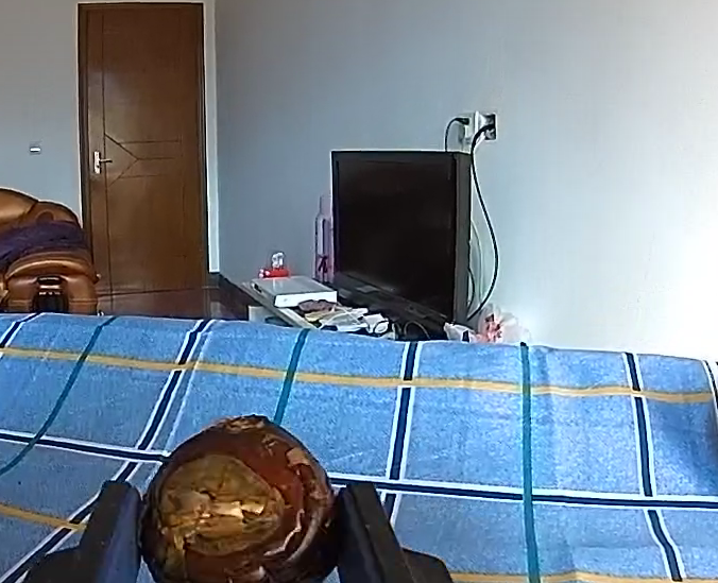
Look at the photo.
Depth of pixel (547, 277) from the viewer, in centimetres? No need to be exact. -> around 159 cm
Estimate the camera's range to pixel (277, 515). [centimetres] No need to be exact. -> around 11 cm
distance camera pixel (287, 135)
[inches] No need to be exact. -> around 126 in
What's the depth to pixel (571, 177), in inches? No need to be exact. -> around 58 in
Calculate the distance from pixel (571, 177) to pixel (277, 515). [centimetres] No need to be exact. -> around 150 cm
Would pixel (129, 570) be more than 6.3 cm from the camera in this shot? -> yes
